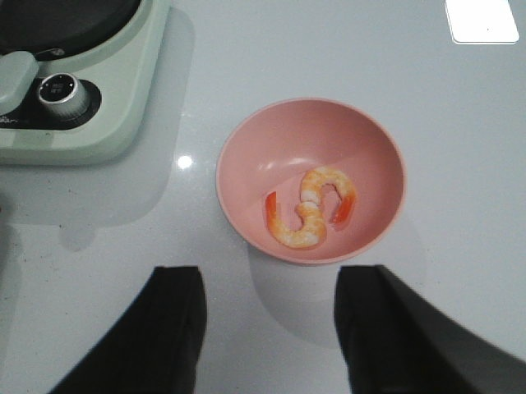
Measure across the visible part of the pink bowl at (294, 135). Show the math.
Physical span: about 12.7 cm
Opposite edges: (228, 139), (392, 221)
Span in pixels = sqrt((392 - 228)^2 + (221 - 139)^2) = 183 px
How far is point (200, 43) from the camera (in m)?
0.440
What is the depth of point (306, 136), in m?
0.326
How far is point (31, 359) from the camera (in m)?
0.293
